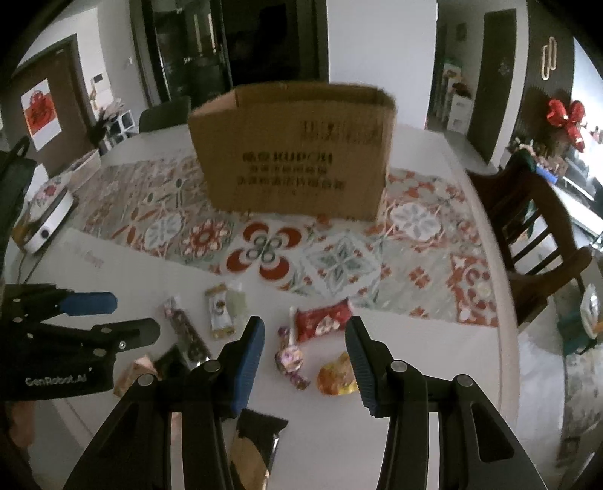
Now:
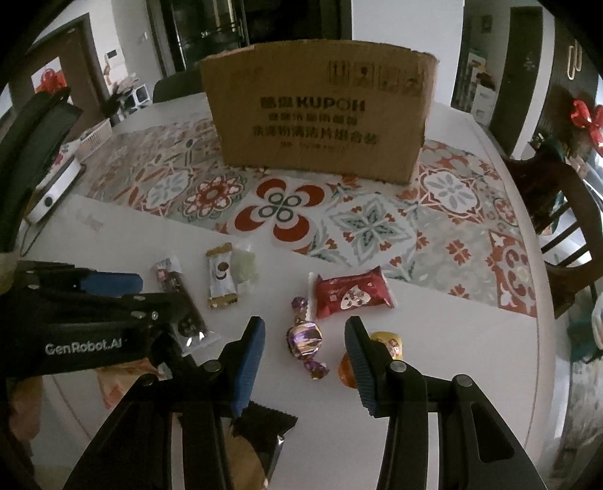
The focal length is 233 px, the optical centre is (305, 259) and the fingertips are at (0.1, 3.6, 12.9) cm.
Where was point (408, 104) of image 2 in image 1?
[370, 154]
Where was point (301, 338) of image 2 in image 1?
[286, 358]
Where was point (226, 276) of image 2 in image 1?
[224, 312]
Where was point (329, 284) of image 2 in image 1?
[306, 315]
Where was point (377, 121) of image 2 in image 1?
[344, 170]
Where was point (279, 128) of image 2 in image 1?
[260, 179]
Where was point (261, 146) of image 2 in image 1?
[245, 192]
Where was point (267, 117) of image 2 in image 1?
[249, 169]
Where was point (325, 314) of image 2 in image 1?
[304, 339]
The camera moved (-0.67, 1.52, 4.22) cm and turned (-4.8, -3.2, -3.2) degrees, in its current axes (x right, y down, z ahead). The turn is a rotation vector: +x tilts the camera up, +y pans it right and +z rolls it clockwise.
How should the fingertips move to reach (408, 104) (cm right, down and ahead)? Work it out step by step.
Same point in image 1: (370, 154)
Lens distortion: too large to triangulate
Depth by eye ≈ 15.4 cm
Right of the camera ≈ 9.0 cm
Down from the camera ≈ -13.4 cm
From the fingertips = (right, down, depth) - fingertips = (9.0, -13.4, 15.4) - (0.1, 3.6, 12.9) = (8.9, -17.0, 2.5) cm
Between the fingers? no
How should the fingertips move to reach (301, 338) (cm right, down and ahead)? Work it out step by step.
Same point in image 1: (286, 358)
Lens distortion: small
Corrected for the turn = (286, 358) rotated by (4.8, 3.2, 3.2) degrees = (295, 335)
Parallax in x = 295 - 301 = -6 px, too small to triangulate
Depth by eye ≈ 13.8 cm
Right of the camera ≈ -0.2 cm
Down from the camera ≈ 4.9 cm
From the fingertips = (right, down, depth) - fingertips = (-0.2, 4.9, 13.8) - (0.1, 3.6, 12.9) = (-0.3, 1.3, 0.9) cm
Between the fingers? maybe
